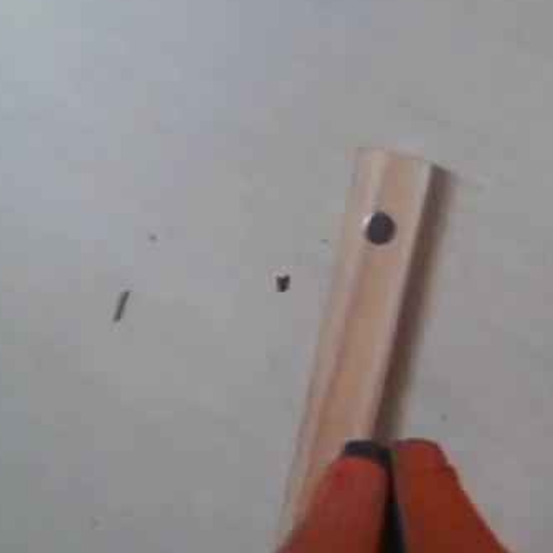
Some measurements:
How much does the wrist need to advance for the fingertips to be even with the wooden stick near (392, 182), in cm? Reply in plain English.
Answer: Close to 8.0 centimeters.
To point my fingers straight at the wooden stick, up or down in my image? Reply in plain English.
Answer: Up, in the camera frame.
